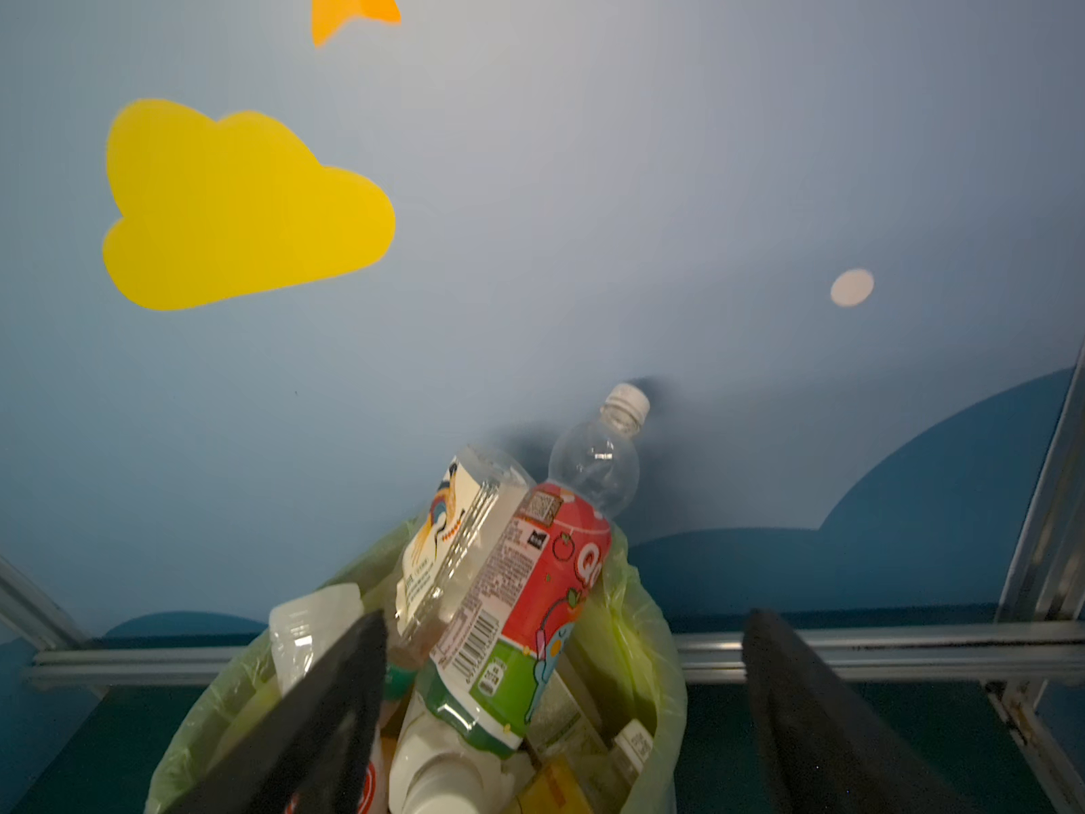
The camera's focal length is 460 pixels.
Q: Does the bottle at (487, 673) stretch wider than 0.1 m? True or false?
A: False
Q: From the bottle at (487, 673), how far is the green bag at (623, 656) in meters? Tell me briefly.
A: Straight line: 0.099 m.
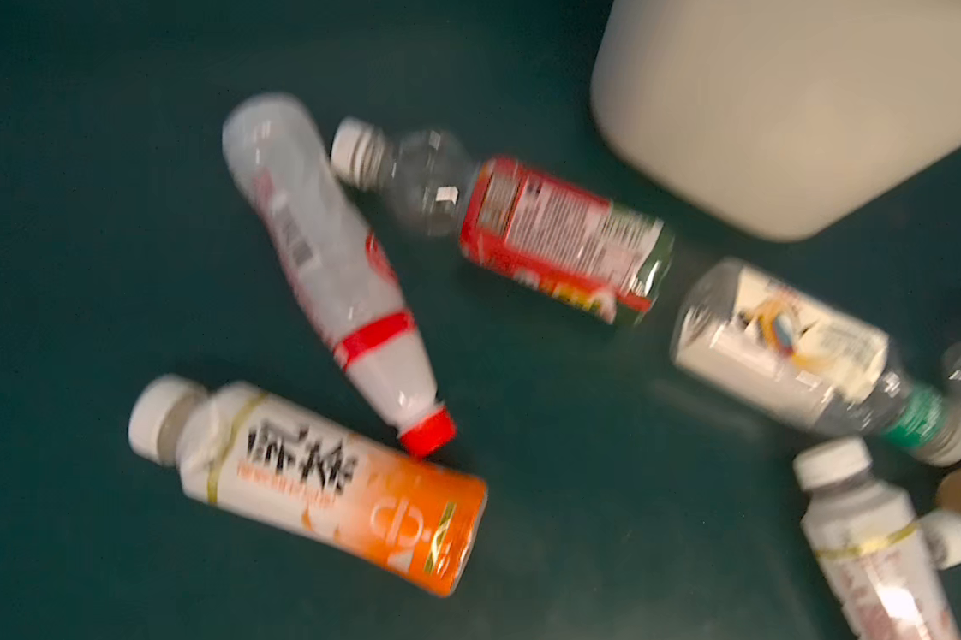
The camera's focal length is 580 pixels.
Q: Does the white red-capped bottle at (335, 262) stretch wider than 0.08 m? True or false?
A: False
Q: From the orange-and-white bottle at (266, 461), how far is the white red-capped bottle at (335, 262) in meters? Tell me briefly.
A: Straight line: 0.104 m.
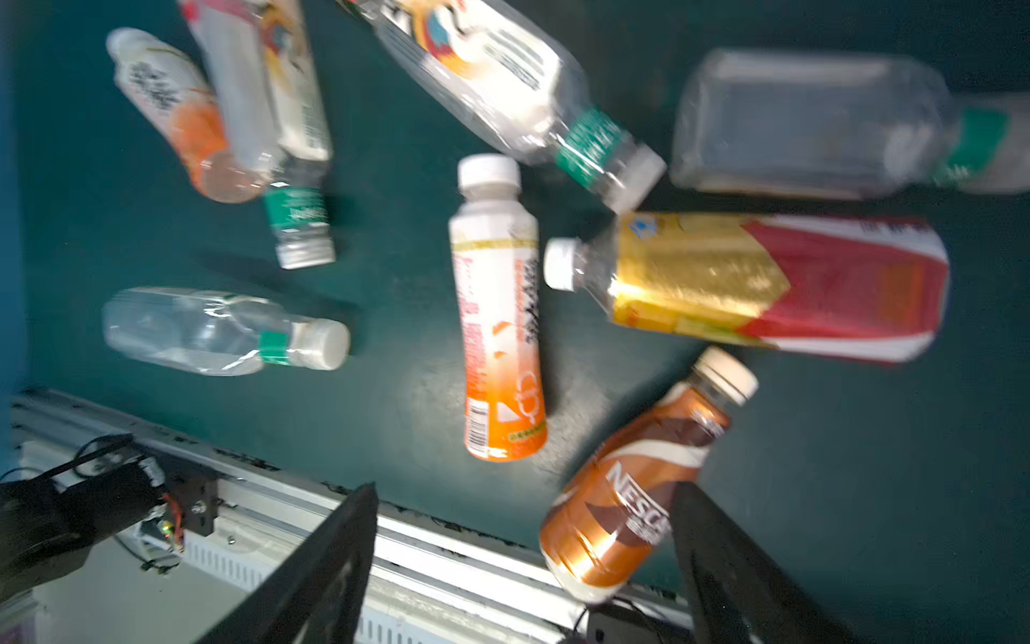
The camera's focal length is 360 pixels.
Q: Does the white-capped orange bottle at (495, 238) stretch wider than 0.02 m? True or false?
A: True
Q: From the orange-labelled bottle at (606, 521), how far is the white-capped orange bottle at (495, 238) in meters? Tell me briefly.
A: Straight line: 0.172 m.
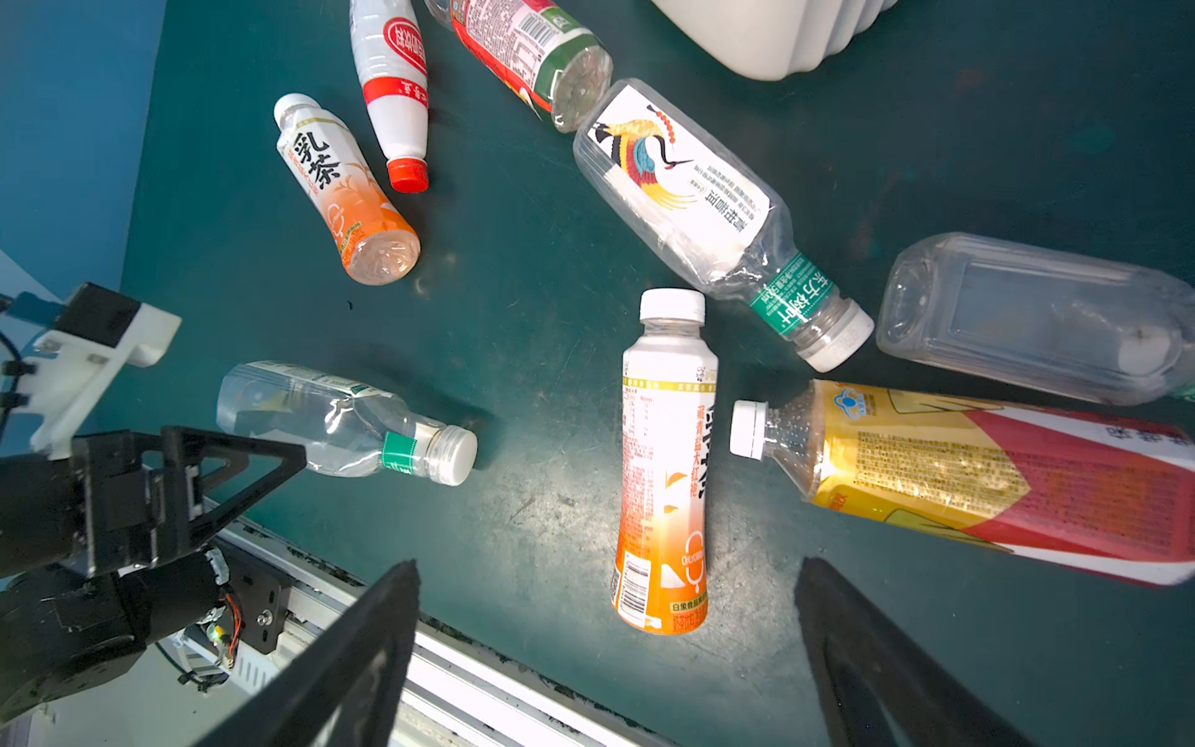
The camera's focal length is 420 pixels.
Q: From the red-capped white bottle at (383, 29), how far is the white-capped orange bottle at (317, 146) in meters? Tell me briefly.
A: Straight line: 0.103 m.
